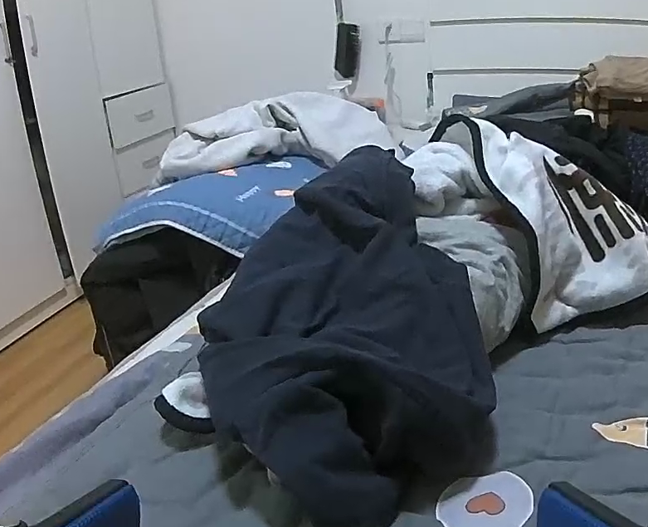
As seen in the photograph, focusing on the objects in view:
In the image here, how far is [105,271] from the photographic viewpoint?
105.9 centimetres

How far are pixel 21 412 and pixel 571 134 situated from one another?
4.535 ft

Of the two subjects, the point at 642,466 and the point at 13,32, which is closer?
the point at 642,466

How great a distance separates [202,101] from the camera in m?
2.353

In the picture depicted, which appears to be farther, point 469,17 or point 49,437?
point 469,17

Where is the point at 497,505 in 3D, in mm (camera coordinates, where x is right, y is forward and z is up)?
(114, 374, -156)

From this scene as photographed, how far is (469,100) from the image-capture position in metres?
1.815

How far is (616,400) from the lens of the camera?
46.4 centimetres

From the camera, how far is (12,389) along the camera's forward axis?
1514 millimetres

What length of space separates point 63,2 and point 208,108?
732 mm

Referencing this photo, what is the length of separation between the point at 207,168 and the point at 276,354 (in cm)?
82.1

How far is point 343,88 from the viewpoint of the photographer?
2089 mm

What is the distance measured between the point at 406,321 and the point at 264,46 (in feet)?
6.335

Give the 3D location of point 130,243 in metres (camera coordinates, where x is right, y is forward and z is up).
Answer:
(-0.339, 1.062, 0.040)

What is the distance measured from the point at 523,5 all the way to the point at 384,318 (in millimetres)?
1610

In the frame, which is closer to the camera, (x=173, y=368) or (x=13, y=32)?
(x=173, y=368)

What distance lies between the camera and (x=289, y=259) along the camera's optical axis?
0.533 m

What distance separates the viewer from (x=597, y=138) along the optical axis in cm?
86.4

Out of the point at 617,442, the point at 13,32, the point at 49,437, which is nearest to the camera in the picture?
the point at 617,442

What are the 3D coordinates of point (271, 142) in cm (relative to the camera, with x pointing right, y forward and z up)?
(-10.1, 119.1, 23.6)

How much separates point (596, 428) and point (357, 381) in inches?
8.23

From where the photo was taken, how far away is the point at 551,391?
0.485m

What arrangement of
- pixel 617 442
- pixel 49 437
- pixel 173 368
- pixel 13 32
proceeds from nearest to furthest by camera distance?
pixel 617 442
pixel 49 437
pixel 173 368
pixel 13 32
